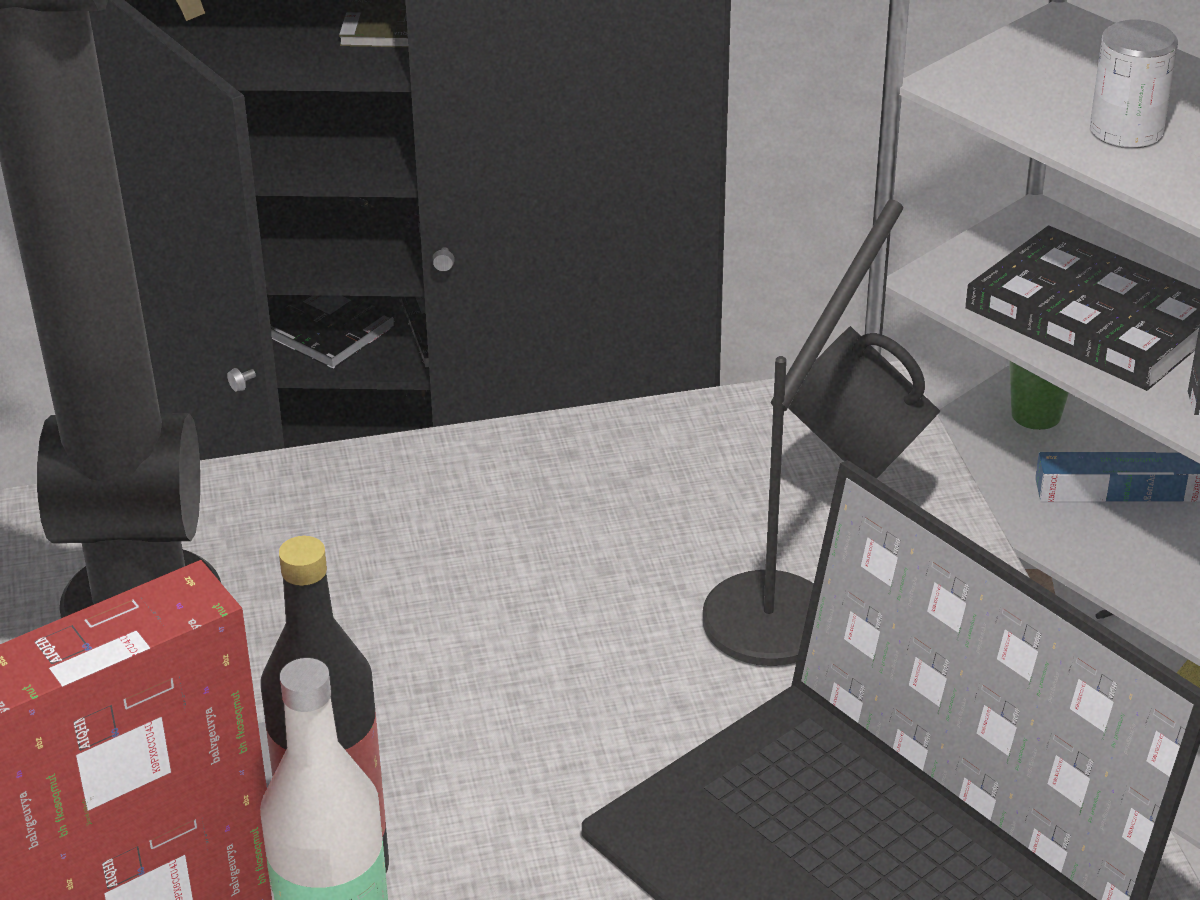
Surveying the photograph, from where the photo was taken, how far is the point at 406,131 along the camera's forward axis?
3.020 metres

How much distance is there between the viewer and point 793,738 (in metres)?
1.807

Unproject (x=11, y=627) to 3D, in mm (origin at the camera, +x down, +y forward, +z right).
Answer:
(145, 1932, -481)

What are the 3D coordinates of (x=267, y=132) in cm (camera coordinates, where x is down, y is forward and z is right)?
(-40.5, 302.0, -42.5)

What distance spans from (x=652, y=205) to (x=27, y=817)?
157.3 cm

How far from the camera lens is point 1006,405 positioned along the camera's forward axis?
287.9cm

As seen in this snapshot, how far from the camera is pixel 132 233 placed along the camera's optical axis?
2.903m

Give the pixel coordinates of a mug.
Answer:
[864, 401]

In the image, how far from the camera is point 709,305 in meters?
2.985

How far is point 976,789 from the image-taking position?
173.1 cm

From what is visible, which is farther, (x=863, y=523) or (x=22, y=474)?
(x=22, y=474)

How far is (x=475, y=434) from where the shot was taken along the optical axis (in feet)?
6.987

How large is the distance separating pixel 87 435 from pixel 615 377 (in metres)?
1.366

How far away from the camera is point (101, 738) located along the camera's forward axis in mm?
1478

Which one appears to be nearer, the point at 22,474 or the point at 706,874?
the point at 706,874

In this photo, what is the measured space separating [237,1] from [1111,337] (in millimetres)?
1196

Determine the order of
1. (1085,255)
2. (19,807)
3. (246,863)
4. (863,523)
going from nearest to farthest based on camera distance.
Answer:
(19,807) → (246,863) → (863,523) → (1085,255)

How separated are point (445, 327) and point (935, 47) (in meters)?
1.459
